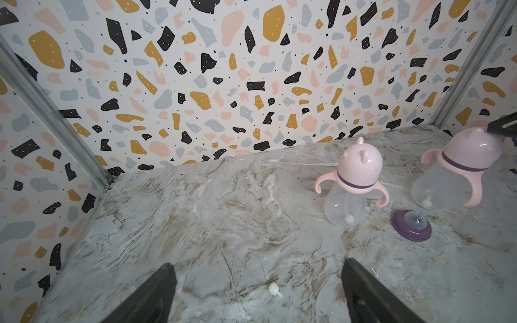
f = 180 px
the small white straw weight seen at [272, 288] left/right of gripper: right
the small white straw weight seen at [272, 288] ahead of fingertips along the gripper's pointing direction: 13.3 cm
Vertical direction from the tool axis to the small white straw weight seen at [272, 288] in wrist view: down
